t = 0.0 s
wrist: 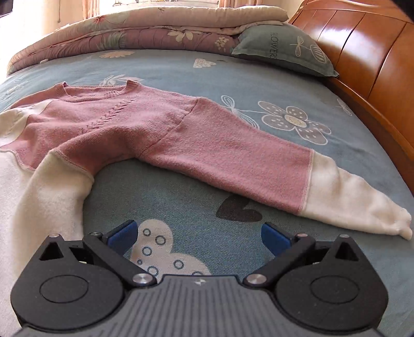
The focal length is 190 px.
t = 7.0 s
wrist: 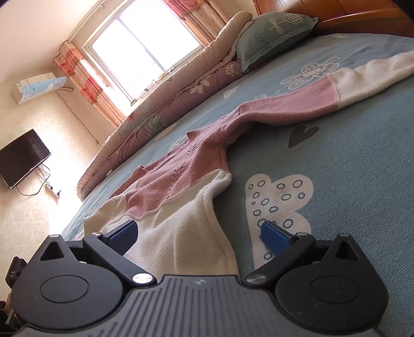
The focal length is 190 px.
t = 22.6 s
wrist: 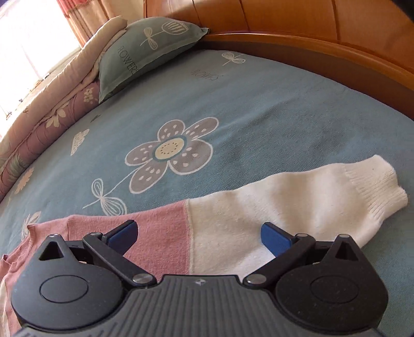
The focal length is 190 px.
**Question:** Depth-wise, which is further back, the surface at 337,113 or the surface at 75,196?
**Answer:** The surface at 75,196.

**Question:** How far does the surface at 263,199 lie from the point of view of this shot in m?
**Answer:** Around 0.163 meters.

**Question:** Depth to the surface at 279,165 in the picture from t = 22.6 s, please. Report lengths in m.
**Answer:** Around 0.186 meters.

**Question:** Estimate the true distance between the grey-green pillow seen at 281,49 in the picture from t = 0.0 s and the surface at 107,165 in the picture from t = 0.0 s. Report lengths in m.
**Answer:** Around 0.735 meters.

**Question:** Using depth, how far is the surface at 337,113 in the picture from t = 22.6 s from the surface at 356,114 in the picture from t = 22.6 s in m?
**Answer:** Around 0.030 meters.

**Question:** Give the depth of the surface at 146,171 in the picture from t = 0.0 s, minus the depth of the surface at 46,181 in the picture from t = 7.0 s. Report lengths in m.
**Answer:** -1.463 meters.

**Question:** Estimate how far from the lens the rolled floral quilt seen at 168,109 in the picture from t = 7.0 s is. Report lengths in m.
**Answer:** Around 1.016 meters.

